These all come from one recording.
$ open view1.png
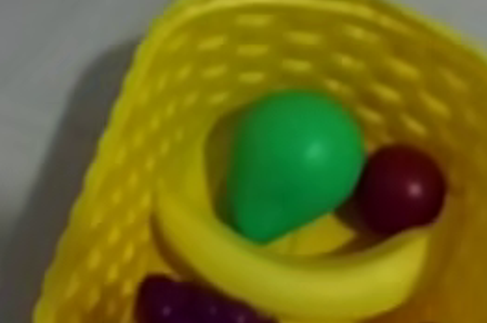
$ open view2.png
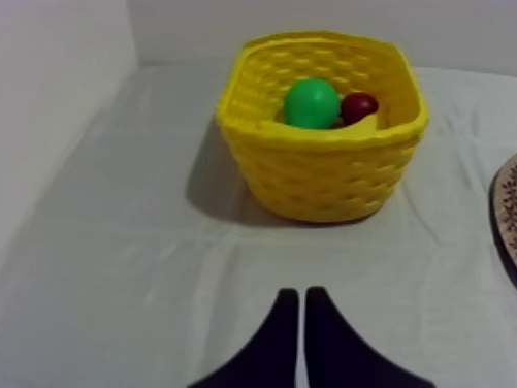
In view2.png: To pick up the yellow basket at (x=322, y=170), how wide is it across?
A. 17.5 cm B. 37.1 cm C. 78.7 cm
A
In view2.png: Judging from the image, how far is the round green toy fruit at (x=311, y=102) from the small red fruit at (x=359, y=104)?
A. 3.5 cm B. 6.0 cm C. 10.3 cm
B
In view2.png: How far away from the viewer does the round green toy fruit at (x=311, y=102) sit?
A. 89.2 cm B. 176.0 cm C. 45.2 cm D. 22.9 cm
C
